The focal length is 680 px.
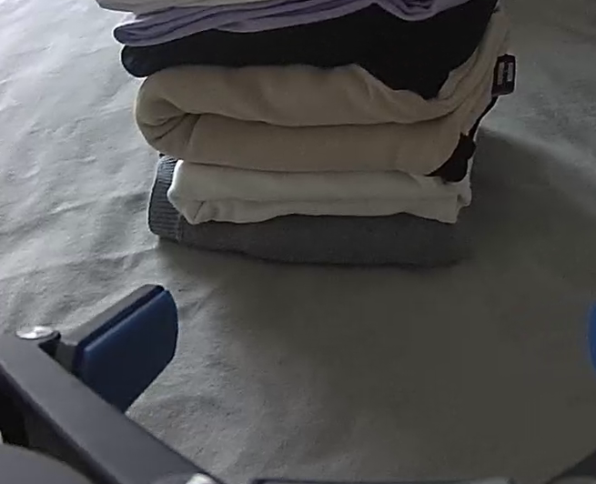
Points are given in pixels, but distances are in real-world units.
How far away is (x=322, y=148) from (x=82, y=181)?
239 mm

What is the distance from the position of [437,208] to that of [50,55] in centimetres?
49.9

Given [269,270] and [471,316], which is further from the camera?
[269,270]

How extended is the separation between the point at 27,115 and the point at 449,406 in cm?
46.2

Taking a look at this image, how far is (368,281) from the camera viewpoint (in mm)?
392

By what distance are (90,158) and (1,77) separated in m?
0.23

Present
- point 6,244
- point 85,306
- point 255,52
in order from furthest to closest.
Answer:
point 6,244
point 85,306
point 255,52

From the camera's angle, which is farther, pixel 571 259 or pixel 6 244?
pixel 6 244

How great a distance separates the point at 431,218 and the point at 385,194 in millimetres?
34

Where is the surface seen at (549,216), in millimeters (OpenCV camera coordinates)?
(153, -13, 396)

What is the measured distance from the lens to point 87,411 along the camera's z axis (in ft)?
0.25

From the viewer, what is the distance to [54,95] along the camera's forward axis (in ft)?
2.00

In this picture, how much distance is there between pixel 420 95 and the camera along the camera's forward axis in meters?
0.29

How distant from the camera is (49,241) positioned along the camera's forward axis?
45.9cm

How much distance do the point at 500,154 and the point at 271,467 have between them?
25.9 cm

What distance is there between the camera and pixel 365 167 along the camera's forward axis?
0.34 metres

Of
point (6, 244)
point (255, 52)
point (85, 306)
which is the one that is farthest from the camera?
point (6, 244)

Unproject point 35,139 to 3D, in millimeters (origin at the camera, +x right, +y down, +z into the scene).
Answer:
(-232, -82, 558)

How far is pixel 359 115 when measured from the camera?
12.39 inches

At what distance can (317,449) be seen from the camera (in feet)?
1.05

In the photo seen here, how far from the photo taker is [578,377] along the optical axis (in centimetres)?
31.6

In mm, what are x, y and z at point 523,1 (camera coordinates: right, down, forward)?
(211, -224, 582)
